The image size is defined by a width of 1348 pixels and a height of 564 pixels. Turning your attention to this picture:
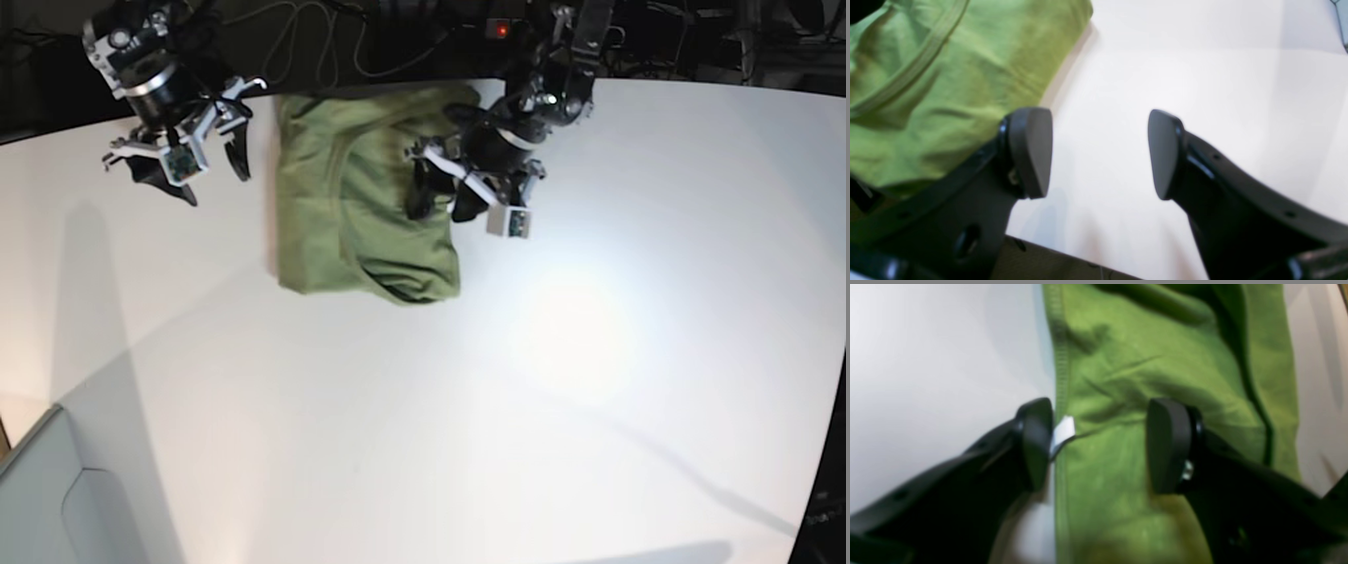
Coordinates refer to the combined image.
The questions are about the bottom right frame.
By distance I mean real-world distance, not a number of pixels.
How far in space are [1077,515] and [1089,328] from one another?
0.310 feet

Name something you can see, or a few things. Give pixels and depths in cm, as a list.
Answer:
- small white tag (1062, 434): 10.9 cm

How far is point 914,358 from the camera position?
0.097 metres

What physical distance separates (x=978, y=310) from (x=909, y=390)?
0.048 m

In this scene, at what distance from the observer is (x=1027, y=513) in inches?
4.21

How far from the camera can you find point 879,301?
0.094 meters

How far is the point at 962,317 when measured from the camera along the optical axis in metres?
0.107

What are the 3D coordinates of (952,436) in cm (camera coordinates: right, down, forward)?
(-6.4, 0.5, 9.8)

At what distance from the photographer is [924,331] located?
10.0cm

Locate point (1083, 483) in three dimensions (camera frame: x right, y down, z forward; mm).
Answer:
(-8, 31, 116)

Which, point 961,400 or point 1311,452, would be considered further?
point 1311,452

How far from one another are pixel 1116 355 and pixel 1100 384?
18 millimetres

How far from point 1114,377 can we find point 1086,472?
0.051 metres

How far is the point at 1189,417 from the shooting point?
0.082m

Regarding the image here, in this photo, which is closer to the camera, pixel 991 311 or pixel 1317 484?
pixel 991 311

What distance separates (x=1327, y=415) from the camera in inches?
10.45

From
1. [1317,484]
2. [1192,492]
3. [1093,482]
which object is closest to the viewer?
[1192,492]

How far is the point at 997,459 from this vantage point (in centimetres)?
7.2
